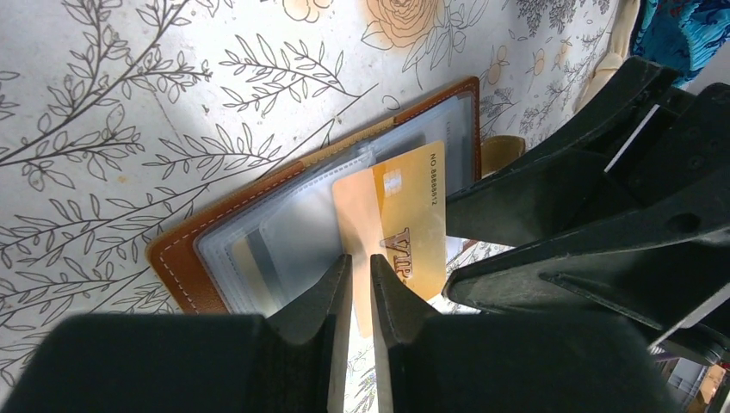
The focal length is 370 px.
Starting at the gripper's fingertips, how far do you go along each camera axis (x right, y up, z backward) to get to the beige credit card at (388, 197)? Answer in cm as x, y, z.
(1.1, 2.4, -0.1)

